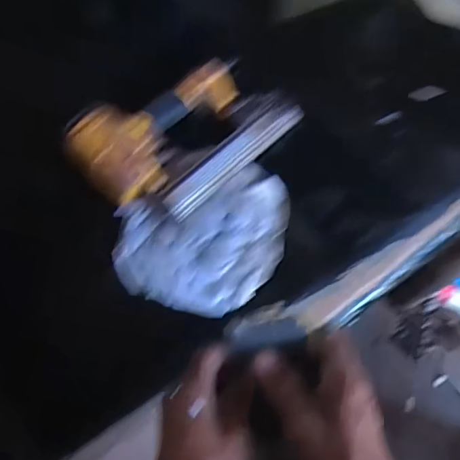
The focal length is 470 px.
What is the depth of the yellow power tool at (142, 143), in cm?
53.8
